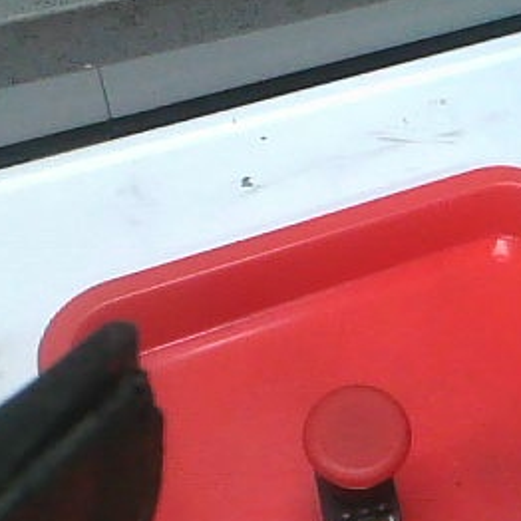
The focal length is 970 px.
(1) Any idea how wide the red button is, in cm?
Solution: 3.8 centimeters
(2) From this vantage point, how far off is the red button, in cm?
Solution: 34.1 centimeters
